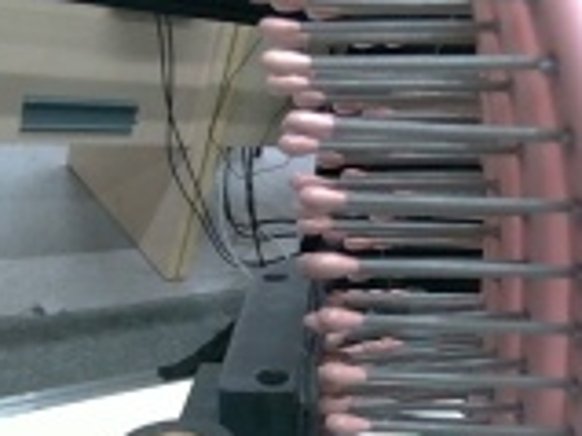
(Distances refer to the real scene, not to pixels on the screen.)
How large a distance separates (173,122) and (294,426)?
1.55 metres

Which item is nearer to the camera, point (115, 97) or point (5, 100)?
point (5, 100)

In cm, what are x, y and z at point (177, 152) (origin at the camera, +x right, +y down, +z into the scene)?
(-22.5, -13.0, 164.1)

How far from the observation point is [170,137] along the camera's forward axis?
5.297 ft

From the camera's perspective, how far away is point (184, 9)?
1110mm

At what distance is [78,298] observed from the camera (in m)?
1.65

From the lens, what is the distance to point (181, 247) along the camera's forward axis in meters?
1.77

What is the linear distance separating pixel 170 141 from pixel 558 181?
1.57 m

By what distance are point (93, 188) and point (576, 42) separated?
2.05 meters

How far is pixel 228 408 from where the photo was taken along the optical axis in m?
0.08

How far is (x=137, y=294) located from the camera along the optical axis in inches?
67.35

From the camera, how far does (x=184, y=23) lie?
1514mm

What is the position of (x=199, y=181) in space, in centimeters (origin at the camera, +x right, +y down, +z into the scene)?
(-18.9, -7.4, 170.5)

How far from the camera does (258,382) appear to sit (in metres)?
0.08

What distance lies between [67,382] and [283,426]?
4.632 feet
